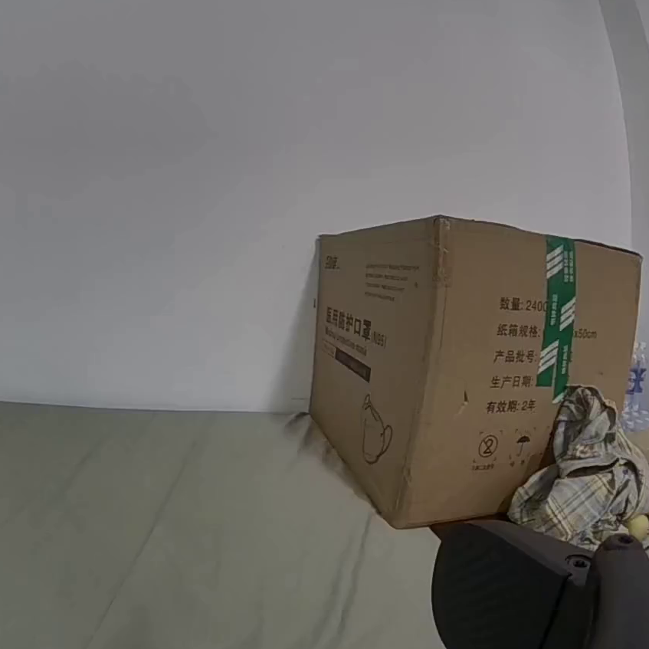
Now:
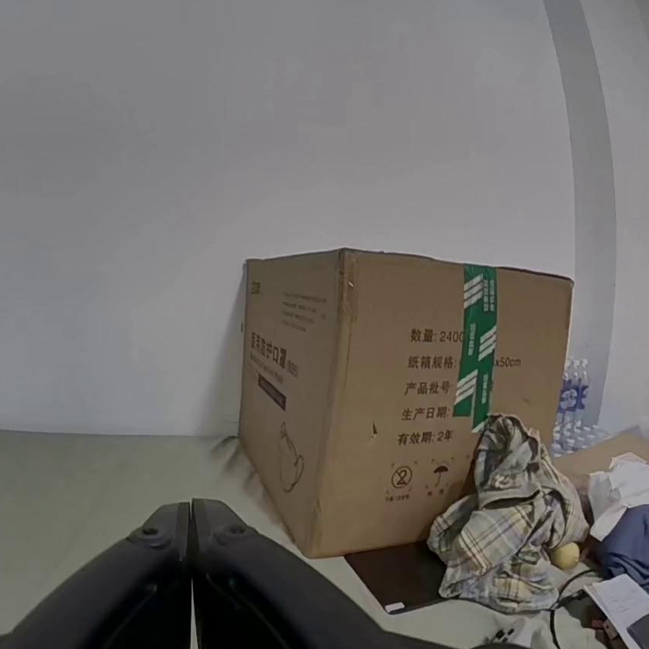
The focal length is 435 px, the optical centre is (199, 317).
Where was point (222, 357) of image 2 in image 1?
[294, 333]
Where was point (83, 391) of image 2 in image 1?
[155, 367]
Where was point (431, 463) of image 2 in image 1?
[514, 432]
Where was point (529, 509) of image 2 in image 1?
[609, 477]
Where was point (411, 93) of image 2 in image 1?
[472, 70]
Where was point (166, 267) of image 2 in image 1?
[239, 242]
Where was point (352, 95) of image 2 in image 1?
[416, 72]
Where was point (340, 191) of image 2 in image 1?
[408, 167]
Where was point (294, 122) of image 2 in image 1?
[361, 99]
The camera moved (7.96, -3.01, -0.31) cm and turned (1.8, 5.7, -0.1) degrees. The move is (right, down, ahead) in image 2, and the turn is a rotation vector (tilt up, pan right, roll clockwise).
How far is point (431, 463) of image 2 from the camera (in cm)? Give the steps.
Match in image 1: (514, 432)
Lens distortion: too large to triangulate
Estimated depth: about 63.6 cm
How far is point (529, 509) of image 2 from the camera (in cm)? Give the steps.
Match in image 1: (609, 477)
Lens distortion: too large to triangulate
Estimated depth: about 48.5 cm
